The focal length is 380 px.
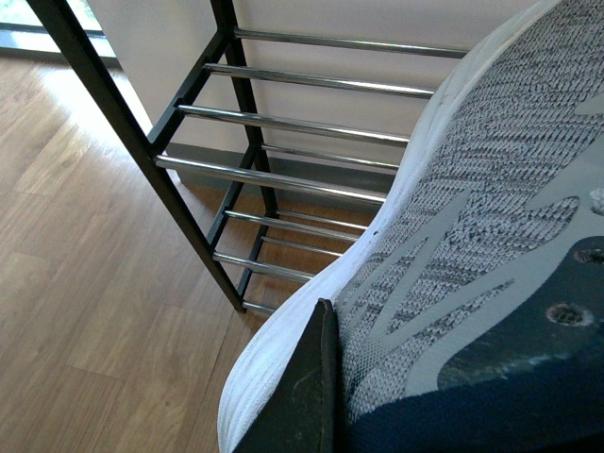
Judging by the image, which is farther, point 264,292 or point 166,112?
point 264,292

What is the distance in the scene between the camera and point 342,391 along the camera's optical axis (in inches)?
2.77

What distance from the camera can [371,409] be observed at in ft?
0.21

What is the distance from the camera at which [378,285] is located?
88 mm

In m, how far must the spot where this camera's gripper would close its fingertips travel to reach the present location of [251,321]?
0.61

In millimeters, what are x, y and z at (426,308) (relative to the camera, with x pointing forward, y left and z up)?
(73, -24, -15)

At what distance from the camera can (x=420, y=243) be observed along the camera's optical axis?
0.290 feet

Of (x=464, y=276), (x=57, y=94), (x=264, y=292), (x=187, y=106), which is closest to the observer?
(x=464, y=276)

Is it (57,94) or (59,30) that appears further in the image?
(57,94)

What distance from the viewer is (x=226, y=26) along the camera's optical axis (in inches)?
16.33

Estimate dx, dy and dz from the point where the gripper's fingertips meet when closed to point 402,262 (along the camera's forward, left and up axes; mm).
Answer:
(-13, -15, 14)

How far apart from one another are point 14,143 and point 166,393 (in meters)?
0.83

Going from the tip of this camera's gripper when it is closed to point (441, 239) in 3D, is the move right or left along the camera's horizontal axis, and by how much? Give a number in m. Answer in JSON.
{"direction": "right", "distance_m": 0.023}

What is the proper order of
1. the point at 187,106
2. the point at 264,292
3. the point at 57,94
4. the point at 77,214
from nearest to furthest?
the point at 187,106, the point at 264,292, the point at 77,214, the point at 57,94

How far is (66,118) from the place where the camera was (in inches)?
41.15

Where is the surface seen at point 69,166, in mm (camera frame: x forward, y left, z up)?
(943, 585, 164)

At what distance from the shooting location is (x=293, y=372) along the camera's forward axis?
0.236 ft

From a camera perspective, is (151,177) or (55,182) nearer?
(151,177)

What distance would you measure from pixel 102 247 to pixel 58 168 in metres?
0.30

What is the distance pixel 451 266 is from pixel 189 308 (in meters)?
0.69

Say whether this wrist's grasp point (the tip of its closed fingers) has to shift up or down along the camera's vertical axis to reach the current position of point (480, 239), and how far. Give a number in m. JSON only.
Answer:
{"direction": "up", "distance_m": 0.020}

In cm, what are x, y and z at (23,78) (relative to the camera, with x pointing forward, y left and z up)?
(115.3, 85.9, 47.3)

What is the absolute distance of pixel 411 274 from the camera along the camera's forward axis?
8.3cm

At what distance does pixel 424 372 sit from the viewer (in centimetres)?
6.3

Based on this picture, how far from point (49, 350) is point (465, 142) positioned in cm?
80.8

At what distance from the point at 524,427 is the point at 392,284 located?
3.7 cm
